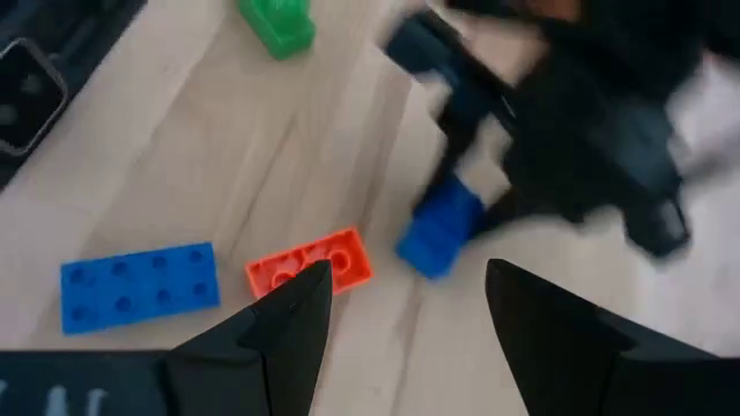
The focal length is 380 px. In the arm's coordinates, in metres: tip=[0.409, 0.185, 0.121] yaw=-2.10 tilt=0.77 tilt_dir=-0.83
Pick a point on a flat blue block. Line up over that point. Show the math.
Flat blue block: at (138, 284)
Where the gripper would land: (333, 315)
Error right in the image ~ -0.096 m
Error up in the image ~ 0.008 m
Image right, in the arm's axes = (cos(yaw), sin(yaw)) = (cos(-2.10), sin(-2.10)) = (-0.505, -0.863)
Image up, in the arm's axes = (-sin(yaw), cos(yaw)) = (0.863, -0.505)
Move = error right * image right + error up * image up = -0.096 * (-0.505, -0.863) + 0.008 * (0.863, -0.505) = (0.055, 0.079) m
Goal = tip + move = (0.409, 0.185) + (0.055, 0.079) = (0.464, 0.264) m
Length of the move = sqrt(0.055**2 + 0.079**2) = 0.096 m
Lined up to begin with (within 0.02 m)? 0.096 >= 0.02, so no
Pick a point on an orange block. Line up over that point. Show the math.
Orange block: at (353, 265)
Where the gripper would land: (333, 315)
Error right in the image ~ 0.006 m
Error up in the image ~ 0.025 m
Image right, in the arm's axes = (cos(yaw), sin(yaw)) = (cos(-2.10), sin(-2.10)) = (-0.505, -0.863)
Image up, in the arm's axes = (-sin(yaw), cos(yaw)) = (0.863, -0.505)
Move = error right * image right + error up * image up = 0.006 * (-0.505, -0.863) + 0.025 * (0.863, -0.505) = (0.019, -0.018) m
Goal = tip + move = (0.409, 0.185) + (0.019, -0.018) = (0.428, 0.167) m
Length of the move = sqrt(0.019**2 + (-0.018)**2) = 0.026 m
Lined up to begin with (within 0.02 m)? 0.026 >= 0.02, so no
